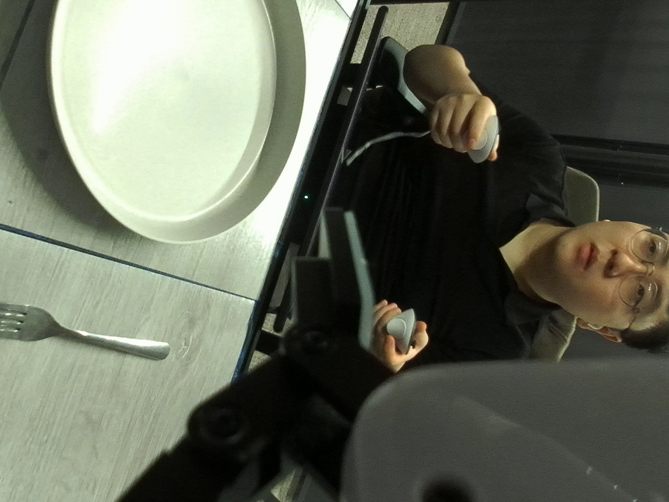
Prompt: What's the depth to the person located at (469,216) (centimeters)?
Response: 88.3 centimeters

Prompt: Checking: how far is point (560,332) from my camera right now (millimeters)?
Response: 833 millimeters

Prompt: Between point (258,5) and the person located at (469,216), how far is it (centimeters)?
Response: 50.2 centimeters

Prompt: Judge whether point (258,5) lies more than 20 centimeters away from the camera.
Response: Yes

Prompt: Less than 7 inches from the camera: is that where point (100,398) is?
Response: No

